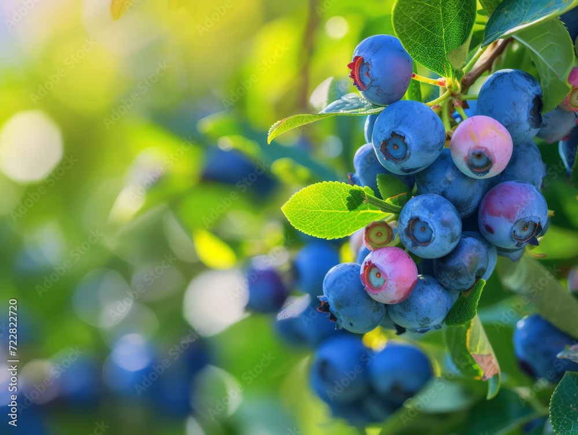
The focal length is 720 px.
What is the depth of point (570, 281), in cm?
21.9
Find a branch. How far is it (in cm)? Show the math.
Position in the image: (485, 62)
Endpoints: (462, 87), (508, 37)
Span in the image = √((508 - 462)² + (87 - 37)²) = 68 px
Real span ≈ 1.5 cm
Distance from the camera = focal length · real span / span in the image = 720 · 1.5 / 68 = 15.9 cm
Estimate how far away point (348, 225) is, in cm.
15.3
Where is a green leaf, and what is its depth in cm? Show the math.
Position in the image: (328, 112)
Endpoints: (269, 129), (382, 106)
Span in the image = √((382 - 269)² + (129 - 106)²) = 115 px
Real span ≈ 2.4 cm
Distance from the camera = focal length · real span / span in the image = 720 · 2.4 / 115 = 15.0 cm
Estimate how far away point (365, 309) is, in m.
0.15
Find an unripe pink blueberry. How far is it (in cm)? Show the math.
Position in the image: (481, 147)
Endpoints: (470, 117), (491, 176)
Span in the image = √((491 - 470)² + (176 - 117)²) = 63 px
Real span ≈ 1.2 cm
Distance from the camera = focal length · real span / span in the image = 720 · 1.2 / 63 = 13.7 cm
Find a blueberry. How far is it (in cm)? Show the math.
Position in the image: (512, 103)
Endpoints: (493, 74), (535, 135)
Span in the image = √((535 - 493)² + (135 - 74)²) = 74 px
Real span ≈ 1.5 cm
Distance from the camera = focal length · real span / span in the image = 720 · 1.5 / 74 = 14.6 cm
